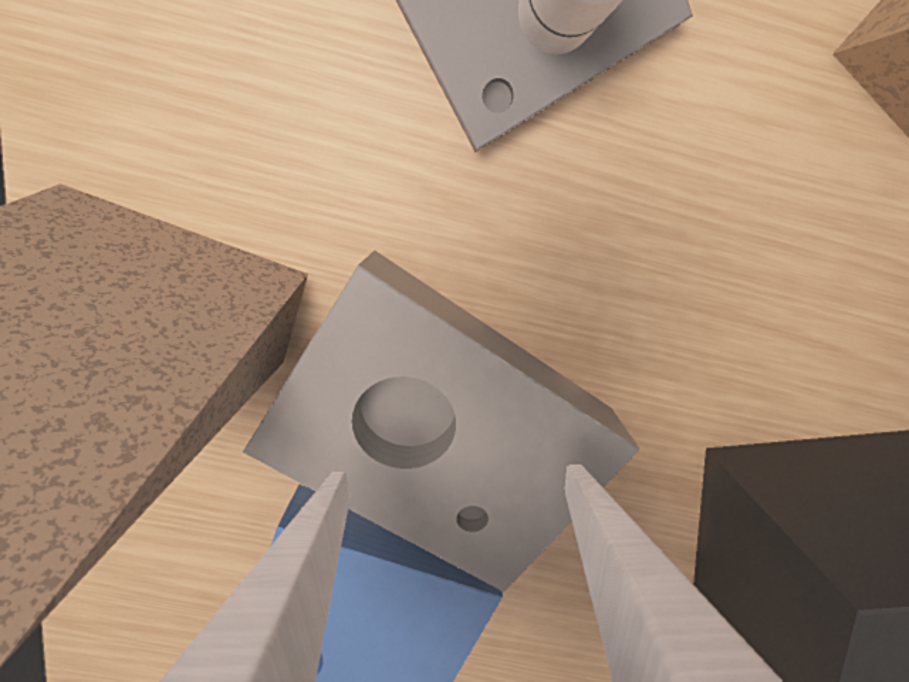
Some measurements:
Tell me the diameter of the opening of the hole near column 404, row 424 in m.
~0.033 m.
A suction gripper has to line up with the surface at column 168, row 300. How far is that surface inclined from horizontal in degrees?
~73 deg.
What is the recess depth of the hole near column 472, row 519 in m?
~0.006 m.
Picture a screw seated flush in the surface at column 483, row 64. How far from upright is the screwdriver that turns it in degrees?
~0 deg.
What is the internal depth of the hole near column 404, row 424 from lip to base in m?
~0.014 m.
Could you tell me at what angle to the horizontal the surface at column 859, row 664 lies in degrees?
~0 deg.
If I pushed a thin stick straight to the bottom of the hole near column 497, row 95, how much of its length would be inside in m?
~0.005 m.
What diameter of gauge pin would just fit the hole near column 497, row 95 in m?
~0.009 m.
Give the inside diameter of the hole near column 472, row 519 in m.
~0.011 m.
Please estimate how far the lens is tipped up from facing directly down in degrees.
~20 deg.
